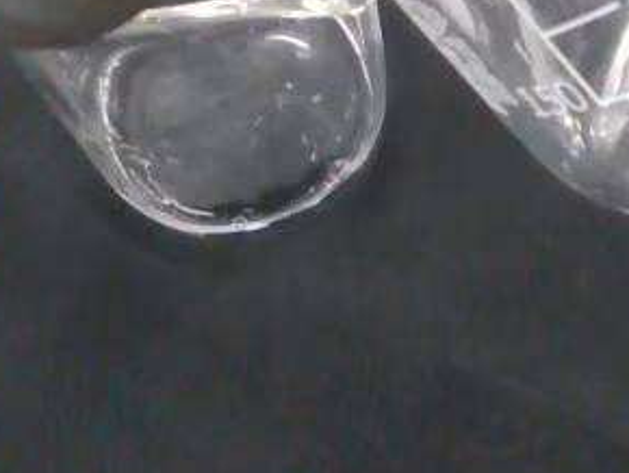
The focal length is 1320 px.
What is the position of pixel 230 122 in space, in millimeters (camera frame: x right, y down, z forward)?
(-18, -24, 286)

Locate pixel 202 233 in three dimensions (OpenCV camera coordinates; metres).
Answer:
(-0.023, -0.001, 0.280)

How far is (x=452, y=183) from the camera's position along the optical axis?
278mm

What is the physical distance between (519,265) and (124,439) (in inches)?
3.37

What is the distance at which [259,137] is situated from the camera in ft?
0.934

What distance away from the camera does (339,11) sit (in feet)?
0.953

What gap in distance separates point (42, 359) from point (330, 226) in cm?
6.3

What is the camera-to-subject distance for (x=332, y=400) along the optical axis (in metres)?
0.266

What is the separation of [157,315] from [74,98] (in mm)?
52

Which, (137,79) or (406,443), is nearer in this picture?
(406,443)

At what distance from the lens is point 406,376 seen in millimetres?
266

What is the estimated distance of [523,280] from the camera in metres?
0.270

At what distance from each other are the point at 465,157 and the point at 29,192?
0.092 metres

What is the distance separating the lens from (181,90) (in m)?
0.289

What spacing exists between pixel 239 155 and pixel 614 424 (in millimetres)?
96

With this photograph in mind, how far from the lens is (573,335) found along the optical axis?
265 millimetres

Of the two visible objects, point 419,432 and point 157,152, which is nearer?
point 419,432

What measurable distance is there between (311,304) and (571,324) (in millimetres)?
53

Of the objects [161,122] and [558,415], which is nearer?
[558,415]

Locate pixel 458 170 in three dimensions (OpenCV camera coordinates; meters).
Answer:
(0.030, -0.014, 0.279)

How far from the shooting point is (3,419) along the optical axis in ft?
0.891
